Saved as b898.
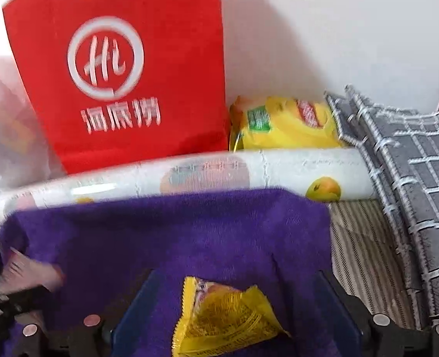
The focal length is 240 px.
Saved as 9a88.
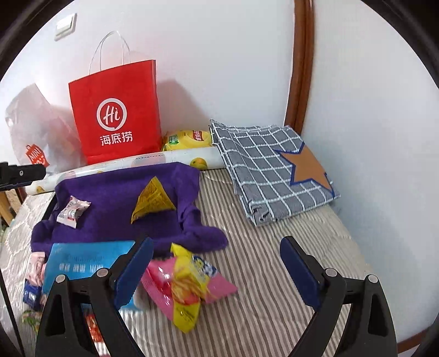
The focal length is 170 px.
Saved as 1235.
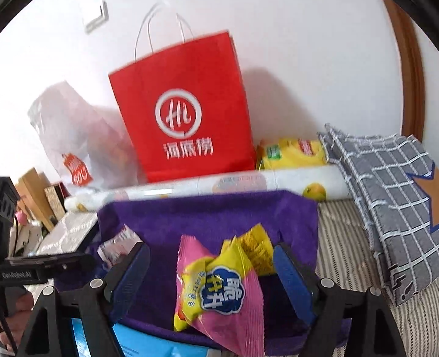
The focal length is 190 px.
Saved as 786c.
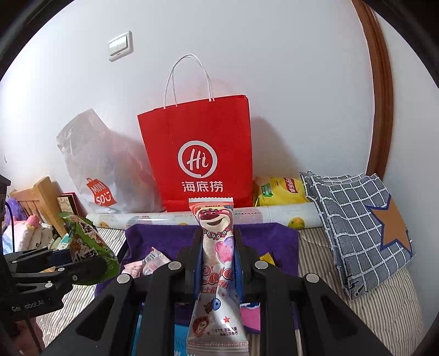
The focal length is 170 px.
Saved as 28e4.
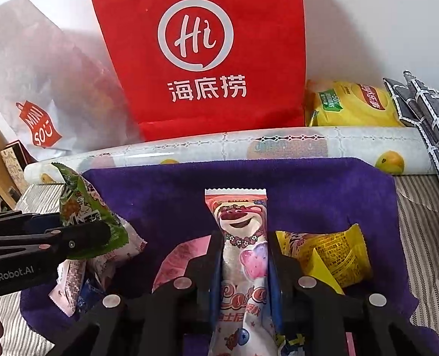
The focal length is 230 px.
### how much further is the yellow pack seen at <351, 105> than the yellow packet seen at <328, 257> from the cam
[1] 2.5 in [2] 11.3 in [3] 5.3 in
[3]

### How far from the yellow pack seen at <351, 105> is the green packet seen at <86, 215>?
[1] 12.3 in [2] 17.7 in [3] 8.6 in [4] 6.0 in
[1]

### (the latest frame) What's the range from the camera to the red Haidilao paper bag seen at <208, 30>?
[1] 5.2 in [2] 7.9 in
[2]

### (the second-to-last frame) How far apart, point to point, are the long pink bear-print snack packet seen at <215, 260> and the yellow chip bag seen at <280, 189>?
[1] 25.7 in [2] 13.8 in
[2]

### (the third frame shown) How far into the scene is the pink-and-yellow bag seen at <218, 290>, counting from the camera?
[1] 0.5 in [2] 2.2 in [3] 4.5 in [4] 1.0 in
[3]

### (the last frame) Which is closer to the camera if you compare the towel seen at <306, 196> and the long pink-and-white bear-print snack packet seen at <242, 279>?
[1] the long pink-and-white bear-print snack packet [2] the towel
[1]

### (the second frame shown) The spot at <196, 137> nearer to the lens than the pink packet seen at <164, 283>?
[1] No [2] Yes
[1]

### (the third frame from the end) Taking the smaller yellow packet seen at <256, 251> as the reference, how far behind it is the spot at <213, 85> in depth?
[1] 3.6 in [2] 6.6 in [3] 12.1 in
[1]

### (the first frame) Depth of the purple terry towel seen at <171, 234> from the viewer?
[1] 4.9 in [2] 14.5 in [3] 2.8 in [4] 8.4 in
[4]

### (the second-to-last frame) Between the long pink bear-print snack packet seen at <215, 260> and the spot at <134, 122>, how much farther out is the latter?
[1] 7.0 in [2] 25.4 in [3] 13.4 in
[3]

